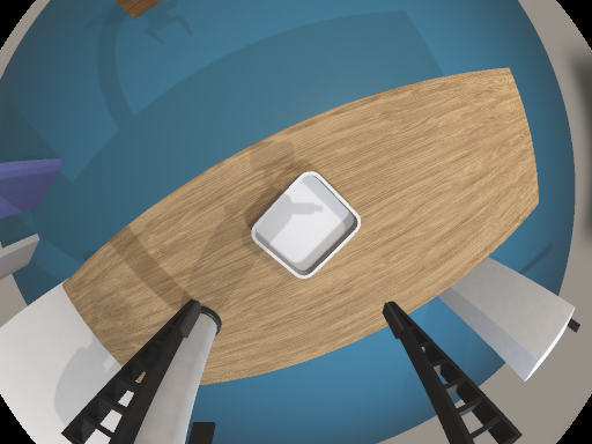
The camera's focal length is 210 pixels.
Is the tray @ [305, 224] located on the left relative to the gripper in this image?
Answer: no
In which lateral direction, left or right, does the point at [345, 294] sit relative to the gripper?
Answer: right
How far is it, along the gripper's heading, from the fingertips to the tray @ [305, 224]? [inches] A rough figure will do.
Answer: 12 inches
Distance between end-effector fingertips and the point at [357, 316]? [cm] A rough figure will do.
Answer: 45 centimetres
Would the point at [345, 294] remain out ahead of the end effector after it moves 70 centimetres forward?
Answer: no
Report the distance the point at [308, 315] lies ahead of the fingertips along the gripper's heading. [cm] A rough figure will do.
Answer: 30 centimetres
